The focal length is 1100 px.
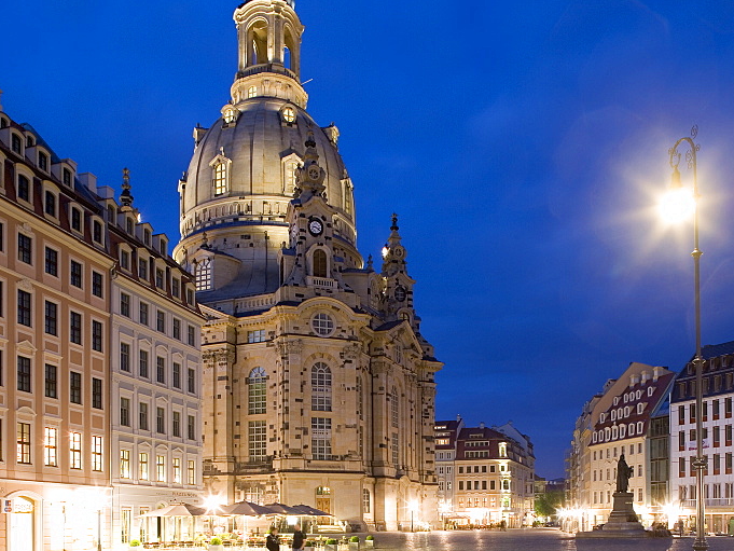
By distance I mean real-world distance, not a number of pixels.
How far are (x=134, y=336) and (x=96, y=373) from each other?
4928 mm

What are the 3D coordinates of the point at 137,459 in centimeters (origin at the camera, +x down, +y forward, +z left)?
(966, 5780, 1204)

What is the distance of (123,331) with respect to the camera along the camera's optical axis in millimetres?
57256

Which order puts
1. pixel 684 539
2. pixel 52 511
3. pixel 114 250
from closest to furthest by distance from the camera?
pixel 52 511 → pixel 114 250 → pixel 684 539

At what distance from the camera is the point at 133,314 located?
59.1 meters

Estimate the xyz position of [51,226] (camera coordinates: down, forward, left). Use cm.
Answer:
(-217, 4918, 1412)

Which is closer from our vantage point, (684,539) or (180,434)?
(180,434)

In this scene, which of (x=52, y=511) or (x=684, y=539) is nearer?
(x=52, y=511)

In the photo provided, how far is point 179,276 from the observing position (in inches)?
2654

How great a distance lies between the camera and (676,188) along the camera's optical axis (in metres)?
26.9

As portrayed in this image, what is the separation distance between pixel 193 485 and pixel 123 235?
16.2m

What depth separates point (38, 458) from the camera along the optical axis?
47322mm

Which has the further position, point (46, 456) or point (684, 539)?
point (684, 539)

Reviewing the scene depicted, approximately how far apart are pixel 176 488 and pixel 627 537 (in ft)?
105

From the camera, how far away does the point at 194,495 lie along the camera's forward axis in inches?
2600

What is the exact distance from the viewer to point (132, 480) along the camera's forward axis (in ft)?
186

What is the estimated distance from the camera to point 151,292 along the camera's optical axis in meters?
60.9

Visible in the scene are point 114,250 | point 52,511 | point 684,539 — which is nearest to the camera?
point 52,511

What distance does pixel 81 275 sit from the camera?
174 ft

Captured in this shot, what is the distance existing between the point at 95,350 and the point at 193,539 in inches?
570

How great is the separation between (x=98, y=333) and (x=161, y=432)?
9142mm

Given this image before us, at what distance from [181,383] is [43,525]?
18.7m

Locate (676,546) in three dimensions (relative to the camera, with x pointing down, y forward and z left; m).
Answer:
(15.47, 62.86, -17.69)
